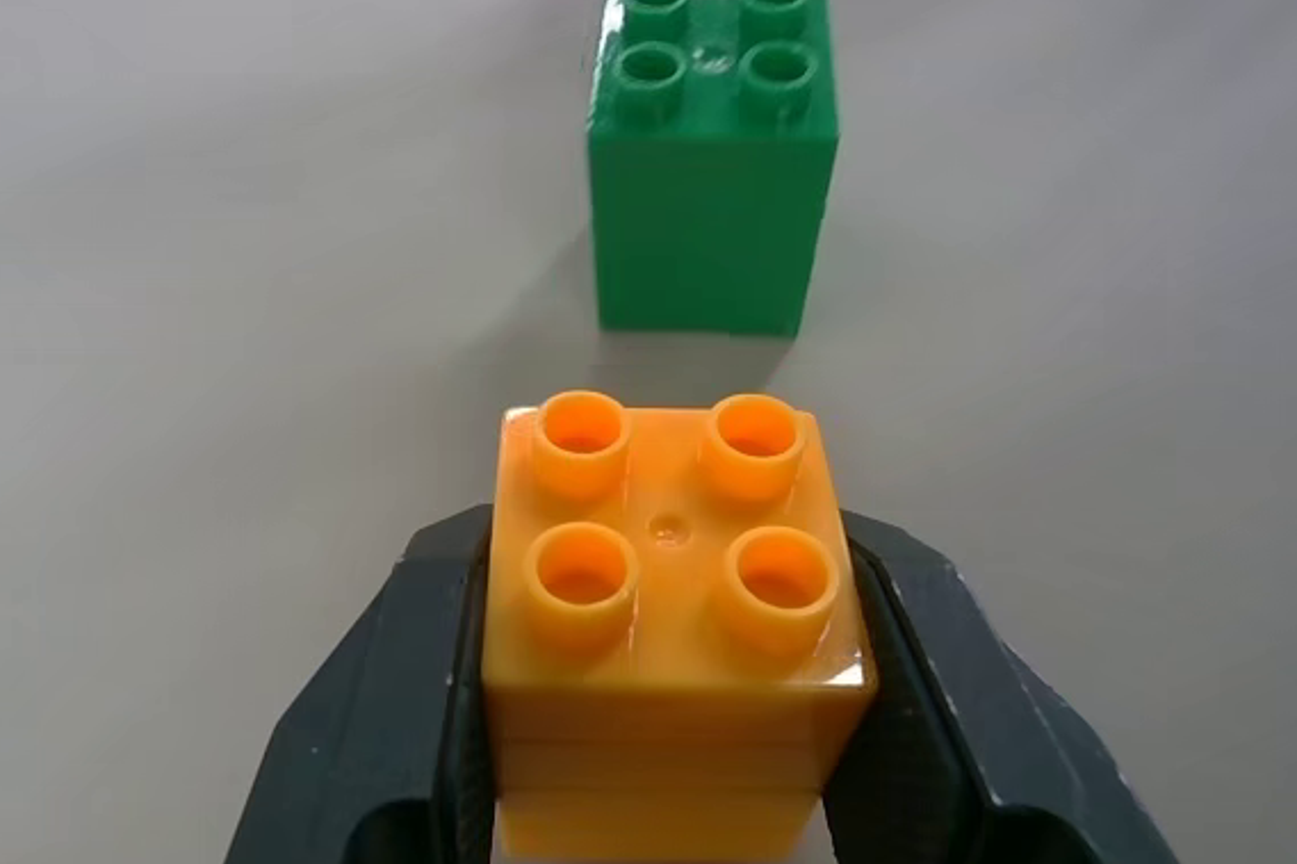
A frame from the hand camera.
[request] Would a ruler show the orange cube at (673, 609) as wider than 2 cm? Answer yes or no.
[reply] Yes.
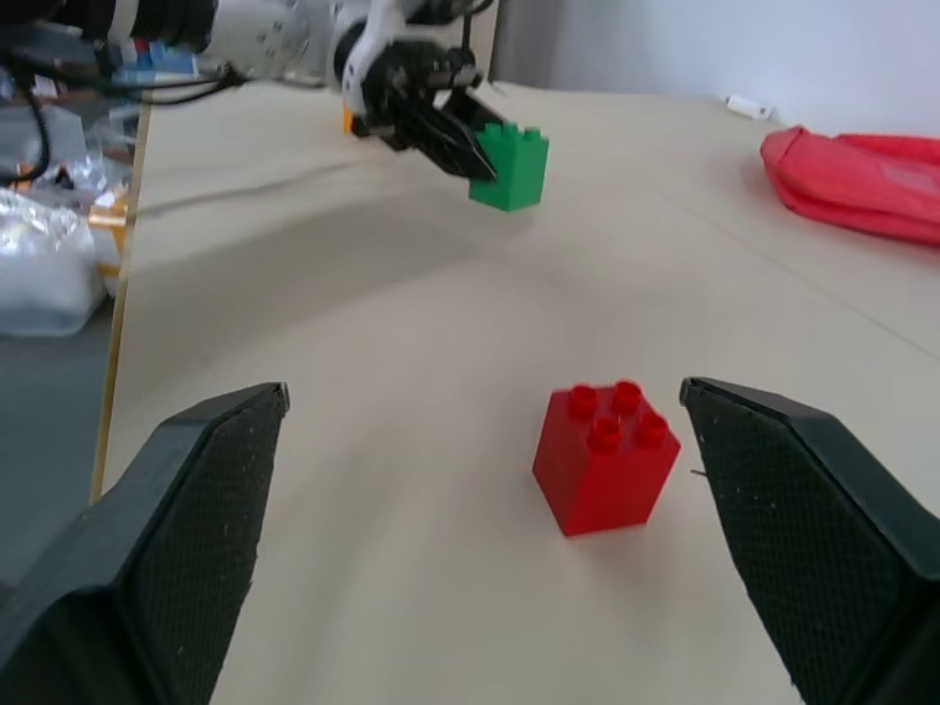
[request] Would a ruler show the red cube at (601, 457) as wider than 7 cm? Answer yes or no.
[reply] No.
